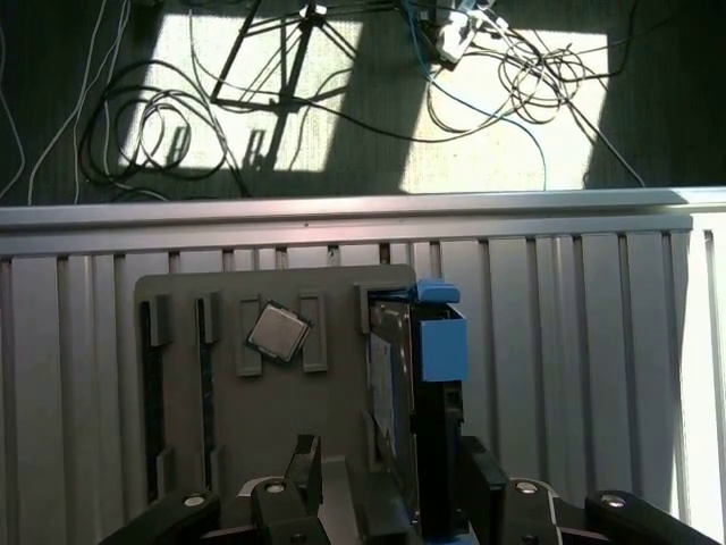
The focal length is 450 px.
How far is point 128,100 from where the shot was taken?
114.9cm

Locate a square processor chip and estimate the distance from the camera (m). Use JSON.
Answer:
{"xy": [279, 332], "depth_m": 0.321}

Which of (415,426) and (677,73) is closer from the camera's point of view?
(415,426)

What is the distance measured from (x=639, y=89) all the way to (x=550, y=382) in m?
1.266

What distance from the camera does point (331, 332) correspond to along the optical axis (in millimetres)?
334

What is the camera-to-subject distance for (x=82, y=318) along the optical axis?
12.89 inches

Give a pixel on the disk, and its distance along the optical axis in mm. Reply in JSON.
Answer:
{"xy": [391, 387], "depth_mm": 237}

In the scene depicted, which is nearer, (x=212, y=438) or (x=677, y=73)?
(x=212, y=438)

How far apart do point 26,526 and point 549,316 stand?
1.380ft

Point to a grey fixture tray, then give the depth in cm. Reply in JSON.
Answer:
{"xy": [340, 305], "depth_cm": 33.5}

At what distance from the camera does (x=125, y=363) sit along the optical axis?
1.082ft

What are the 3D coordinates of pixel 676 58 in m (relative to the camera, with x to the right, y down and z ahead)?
(0.899, -0.631, 1.272)

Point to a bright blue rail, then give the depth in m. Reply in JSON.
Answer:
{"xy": [439, 342], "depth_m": 0.190}

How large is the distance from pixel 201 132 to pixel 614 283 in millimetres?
1083

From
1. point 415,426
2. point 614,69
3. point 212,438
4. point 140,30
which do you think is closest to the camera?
point 415,426

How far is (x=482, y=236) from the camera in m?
0.359

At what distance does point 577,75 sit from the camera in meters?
1.247

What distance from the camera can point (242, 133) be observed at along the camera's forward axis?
1.169 meters

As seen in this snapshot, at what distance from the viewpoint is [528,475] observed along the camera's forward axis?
355 millimetres

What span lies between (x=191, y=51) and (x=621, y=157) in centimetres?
120.9

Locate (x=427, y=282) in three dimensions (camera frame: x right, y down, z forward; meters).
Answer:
(0.028, 0.002, 0.195)
